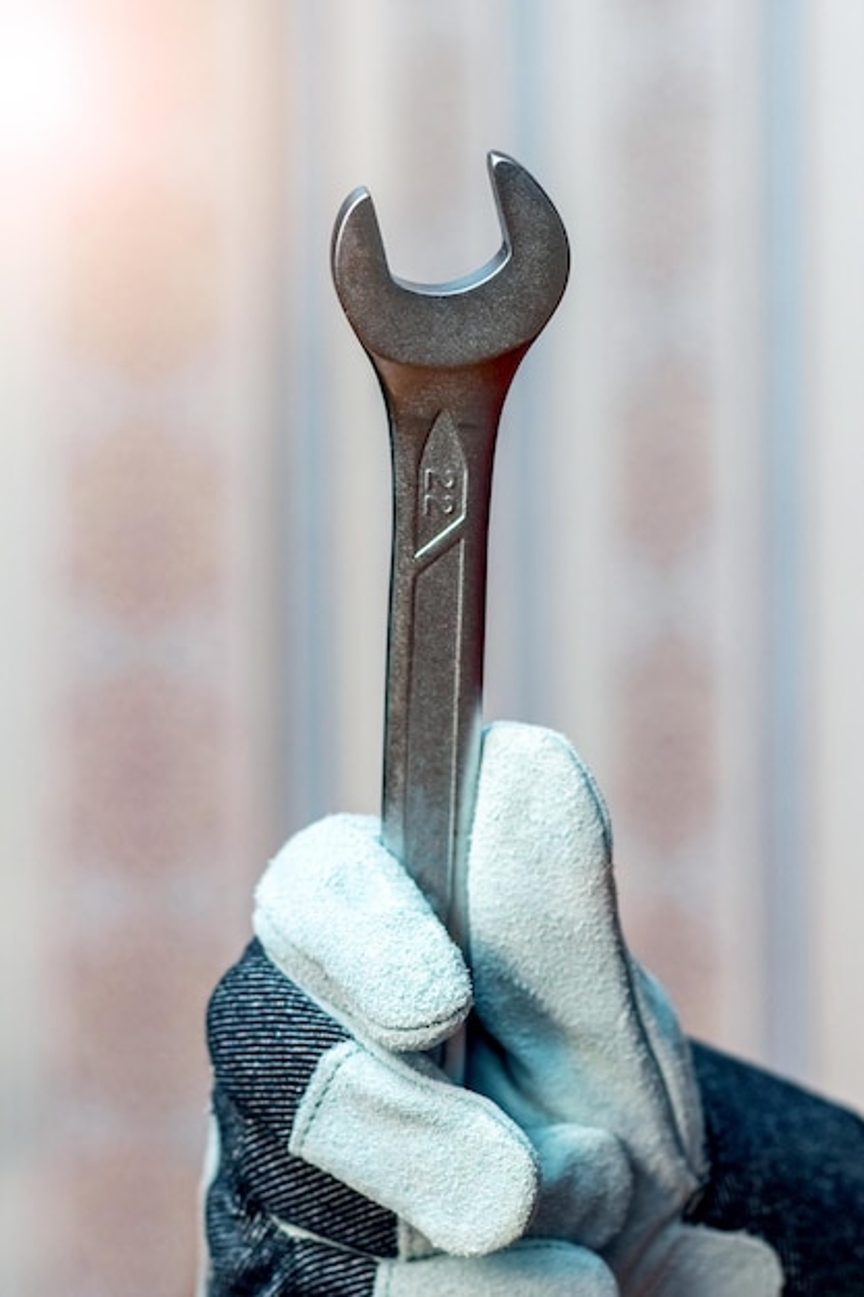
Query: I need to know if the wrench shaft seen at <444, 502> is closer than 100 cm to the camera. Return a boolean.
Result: True
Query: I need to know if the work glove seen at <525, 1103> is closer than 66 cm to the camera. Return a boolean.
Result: True
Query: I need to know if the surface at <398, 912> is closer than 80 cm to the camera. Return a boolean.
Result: True
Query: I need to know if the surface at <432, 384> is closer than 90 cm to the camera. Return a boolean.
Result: True
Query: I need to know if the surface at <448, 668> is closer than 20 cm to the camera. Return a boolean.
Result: False
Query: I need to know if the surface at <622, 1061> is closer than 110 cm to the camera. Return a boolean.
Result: True
